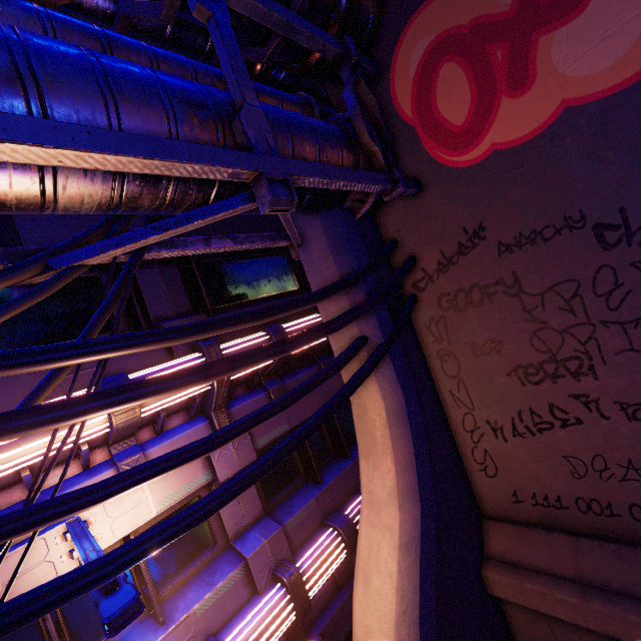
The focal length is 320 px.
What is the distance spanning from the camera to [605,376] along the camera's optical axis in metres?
4.53

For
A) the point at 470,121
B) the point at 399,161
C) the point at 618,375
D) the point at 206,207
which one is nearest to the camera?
the point at 206,207

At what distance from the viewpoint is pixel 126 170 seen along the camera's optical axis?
7.91 feet

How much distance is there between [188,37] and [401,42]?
136 inches

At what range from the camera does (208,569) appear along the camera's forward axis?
6.07 metres

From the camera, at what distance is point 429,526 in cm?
479

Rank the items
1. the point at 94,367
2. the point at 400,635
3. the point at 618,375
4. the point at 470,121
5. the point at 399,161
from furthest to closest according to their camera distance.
the point at 399,161
the point at 94,367
the point at 470,121
the point at 618,375
the point at 400,635

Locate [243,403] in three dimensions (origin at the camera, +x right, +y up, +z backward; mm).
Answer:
(-1726, -1861, -7219)

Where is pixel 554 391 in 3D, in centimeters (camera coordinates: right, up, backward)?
(365, -110, -500)

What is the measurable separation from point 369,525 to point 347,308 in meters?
3.45

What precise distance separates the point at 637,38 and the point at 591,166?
1.31m

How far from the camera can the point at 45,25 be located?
307cm

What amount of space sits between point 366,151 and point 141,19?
3452 mm

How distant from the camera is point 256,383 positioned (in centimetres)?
735

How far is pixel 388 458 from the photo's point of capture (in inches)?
200

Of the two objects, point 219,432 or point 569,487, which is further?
point 569,487

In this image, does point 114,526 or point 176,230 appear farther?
point 114,526

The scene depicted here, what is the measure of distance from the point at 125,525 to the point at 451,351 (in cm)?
619

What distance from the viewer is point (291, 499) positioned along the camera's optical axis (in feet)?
24.8

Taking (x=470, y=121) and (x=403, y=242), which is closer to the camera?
(x=470, y=121)

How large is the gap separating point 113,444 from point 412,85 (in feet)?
25.8

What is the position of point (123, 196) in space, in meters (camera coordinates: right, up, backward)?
(-1.83, 1.15, -2.97)

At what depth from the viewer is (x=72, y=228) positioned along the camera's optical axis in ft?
18.3
